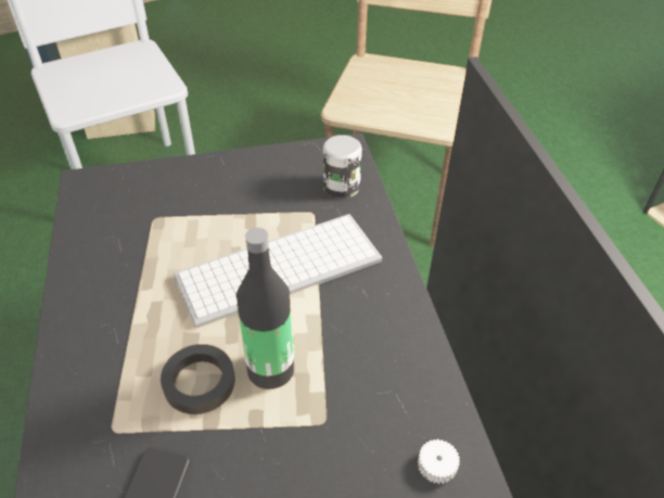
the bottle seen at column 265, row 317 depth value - 85.0 cm
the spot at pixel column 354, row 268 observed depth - 114.7 cm
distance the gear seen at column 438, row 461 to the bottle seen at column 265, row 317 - 31.4 cm
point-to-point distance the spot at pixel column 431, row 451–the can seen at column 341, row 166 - 57.2 cm
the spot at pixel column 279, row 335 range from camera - 89.1 cm
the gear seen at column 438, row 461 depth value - 88.3 cm
